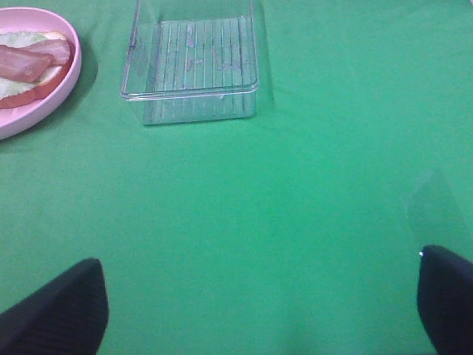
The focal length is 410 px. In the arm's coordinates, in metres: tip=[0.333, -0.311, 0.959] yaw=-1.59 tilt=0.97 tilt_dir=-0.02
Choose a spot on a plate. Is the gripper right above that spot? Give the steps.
Plate: pixel (8, 121)
Where the gripper would land: below the image
Error right in the image: about -0.232 m
Error up in the image: about 0.230 m
Image right, in the arm's axes = (cos(yaw), sin(yaw)) = (cos(-1.59), sin(-1.59)) = (-0.019, -1.000)
Image up, in the arm's axes = (-sin(yaw), cos(yaw)) = (1.000, -0.019)
Move = error right * image right + error up * image up = -0.232 * (-0.019, -1.000) + 0.230 * (1.000, -0.019) = (0.234, 0.228) m
New position = tip + move = (0.333, -0.311) + (0.234, 0.228) = (0.567, -0.083) m
Distance to move = sqrt(0.234^2 + 0.228^2) = 0.327 m
Lined up (within 0.02 m)? 0.327 >= 0.02, so no
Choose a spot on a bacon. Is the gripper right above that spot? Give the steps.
Bacon: pixel (16, 64)
Where the gripper would land: below the image
Error right in the image: about -0.252 m
Error up in the image: about 0.312 m
Image right, in the arm's axes = (cos(yaw), sin(yaw)) = (cos(-1.59), sin(-1.59)) = (-0.019, -1.000)
Image up, in the arm's axes = (-sin(yaw), cos(yaw)) = (1.000, -0.019)
Move = error right * image right + error up * image up = -0.252 * (-0.019, -1.000) + 0.312 * (1.000, -0.019) = (0.317, 0.246) m
New position = tip + move = (0.333, -0.311) + (0.317, 0.246) = (0.650, -0.065) m
Distance to move = sqrt(0.317^2 + 0.246^2) = 0.401 m
Lined up (within 0.02 m)? 0.401 >= 0.02, so no
